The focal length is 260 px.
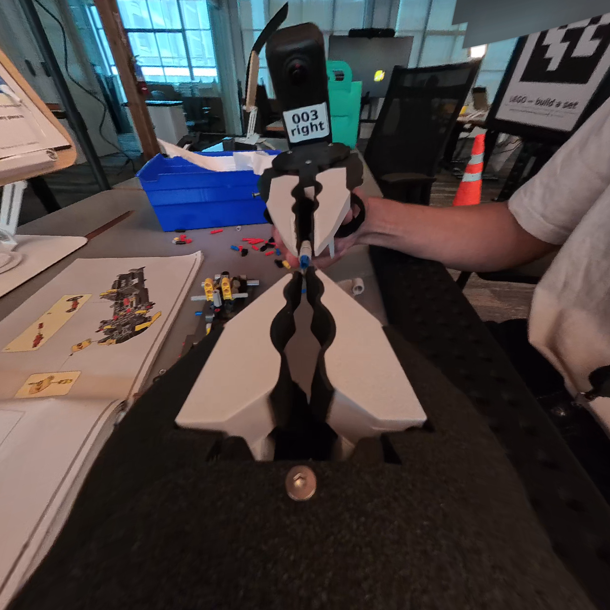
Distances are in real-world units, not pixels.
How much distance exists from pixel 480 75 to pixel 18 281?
7307 mm

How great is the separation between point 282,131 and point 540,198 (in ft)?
8.251

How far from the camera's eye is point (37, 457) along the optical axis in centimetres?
17.3

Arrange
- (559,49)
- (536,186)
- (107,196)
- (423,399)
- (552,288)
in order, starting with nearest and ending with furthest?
(423,399)
(552,288)
(536,186)
(559,49)
(107,196)

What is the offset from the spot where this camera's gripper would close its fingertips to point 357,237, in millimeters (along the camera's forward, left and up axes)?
(177, -68, 73)

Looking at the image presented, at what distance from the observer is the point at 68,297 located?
12.81 inches

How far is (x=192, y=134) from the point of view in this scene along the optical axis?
4.903 m

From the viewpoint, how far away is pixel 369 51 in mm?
4836

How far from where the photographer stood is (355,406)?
0.223 ft

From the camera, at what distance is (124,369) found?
239 millimetres

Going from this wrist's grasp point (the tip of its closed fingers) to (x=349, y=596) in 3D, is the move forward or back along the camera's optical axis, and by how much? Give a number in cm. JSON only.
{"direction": "back", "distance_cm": 11.5}

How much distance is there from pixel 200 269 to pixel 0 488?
0.931 ft

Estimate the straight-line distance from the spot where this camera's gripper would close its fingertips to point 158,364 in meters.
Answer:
0.188

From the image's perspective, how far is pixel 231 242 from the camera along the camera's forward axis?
1.503 ft

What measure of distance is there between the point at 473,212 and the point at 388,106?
1.221 metres

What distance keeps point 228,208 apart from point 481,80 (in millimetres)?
6982

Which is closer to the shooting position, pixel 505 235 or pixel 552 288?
pixel 552 288

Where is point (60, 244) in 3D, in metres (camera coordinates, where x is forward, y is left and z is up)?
(0.436, 0.416, 0.103)

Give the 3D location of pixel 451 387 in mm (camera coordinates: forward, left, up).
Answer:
(74, -42, -24)

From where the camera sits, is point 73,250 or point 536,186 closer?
point 536,186

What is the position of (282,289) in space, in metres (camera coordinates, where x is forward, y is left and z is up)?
(0.118, 0.010, 0.007)

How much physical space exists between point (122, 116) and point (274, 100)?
3.024 m

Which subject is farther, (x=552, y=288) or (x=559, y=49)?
(x=559, y=49)

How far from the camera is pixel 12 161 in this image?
0.316 m

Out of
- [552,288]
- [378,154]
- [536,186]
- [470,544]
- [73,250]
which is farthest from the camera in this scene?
[378,154]

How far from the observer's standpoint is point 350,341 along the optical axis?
0.090 m

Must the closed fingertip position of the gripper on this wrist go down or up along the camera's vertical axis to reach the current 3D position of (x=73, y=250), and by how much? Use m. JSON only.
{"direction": "up", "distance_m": 0.076}
